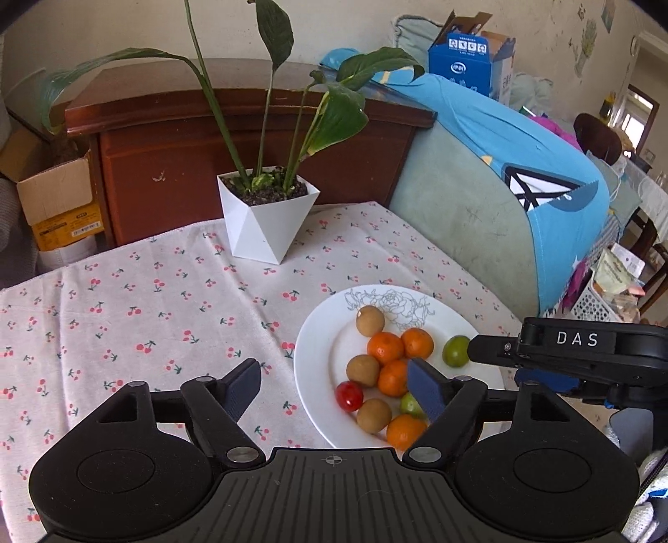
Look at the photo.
Operator: Out of point (x=539, y=92) and point (x=433, y=447), which is closer in? Tell me briefly.
Robot: It's point (x=433, y=447).
Operator: Between point (x=204, y=127) and point (x=509, y=280), what's closest to the camera? Tell me briefly.
Robot: Point (x=204, y=127) is nearer the lens.
Operator: Point (x=247, y=248) — depth? A rough figure will do. Tell me briefly.
Robot: Looks like 329 mm.
Operator: Order point (x=289, y=142) and point (x=131, y=368) by distance to the camera: which is closest? Tell me briefly.
Robot: Pretty sure it's point (x=131, y=368).
